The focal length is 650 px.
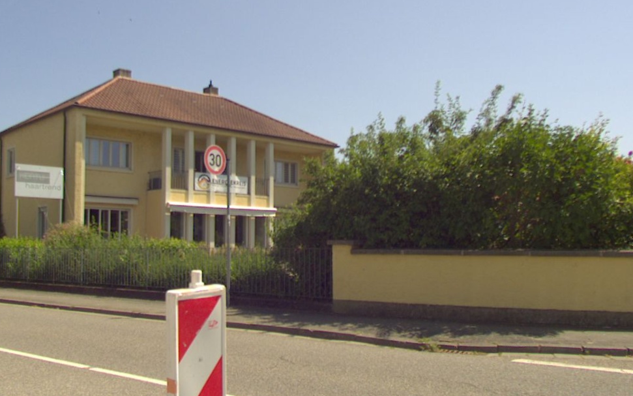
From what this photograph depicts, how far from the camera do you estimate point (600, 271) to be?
1049cm

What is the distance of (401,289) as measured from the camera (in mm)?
11391

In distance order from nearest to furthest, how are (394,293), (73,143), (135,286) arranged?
(394,293), (135,286), (73,143)

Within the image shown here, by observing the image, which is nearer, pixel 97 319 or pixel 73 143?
pixel 97 319

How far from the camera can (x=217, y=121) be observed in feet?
104

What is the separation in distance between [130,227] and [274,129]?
380 inches

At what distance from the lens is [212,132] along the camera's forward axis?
3023cm

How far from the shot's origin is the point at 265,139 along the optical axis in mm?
32576

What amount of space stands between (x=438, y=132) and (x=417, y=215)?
5.57 feet

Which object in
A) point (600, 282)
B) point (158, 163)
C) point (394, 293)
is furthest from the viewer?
point (158, 163)

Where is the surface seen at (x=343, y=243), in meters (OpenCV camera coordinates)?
(0.47, 0.81, 11.95)

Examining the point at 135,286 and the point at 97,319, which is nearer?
the point at 97,319

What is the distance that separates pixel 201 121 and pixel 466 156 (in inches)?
837

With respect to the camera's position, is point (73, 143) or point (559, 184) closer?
point (559, 184)

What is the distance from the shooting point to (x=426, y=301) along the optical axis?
36.8 feet

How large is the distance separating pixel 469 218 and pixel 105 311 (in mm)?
7356

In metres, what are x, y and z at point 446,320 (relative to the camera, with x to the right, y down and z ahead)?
(2.13, 1.97, 11.01)

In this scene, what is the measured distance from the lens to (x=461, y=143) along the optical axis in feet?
39.3

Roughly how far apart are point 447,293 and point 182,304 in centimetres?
615

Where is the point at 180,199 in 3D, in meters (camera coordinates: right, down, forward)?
(-6.16, 0.05, 28.92)

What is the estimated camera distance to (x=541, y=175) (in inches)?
419

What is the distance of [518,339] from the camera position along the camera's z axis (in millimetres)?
9245

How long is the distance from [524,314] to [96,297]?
10542mm
